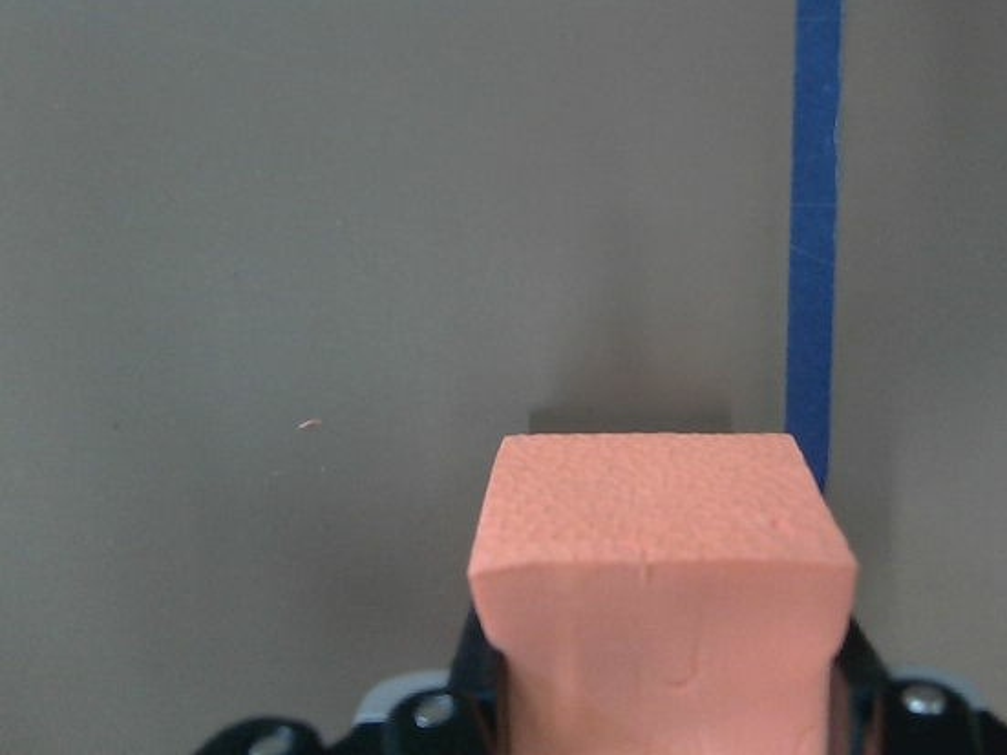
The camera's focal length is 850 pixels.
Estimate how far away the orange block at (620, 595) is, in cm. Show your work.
Physical size ~ 5.6 cm
Opposite edges: (474, 595), (852, 595)
Size in the image = 852 - 474 = 378 px
Depth = focal length * physical size / size in the image = 850 * 5.6 / 378 = 12.6 cm
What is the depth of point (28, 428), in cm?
19.2
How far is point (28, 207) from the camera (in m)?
0.185
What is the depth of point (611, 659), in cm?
12.6
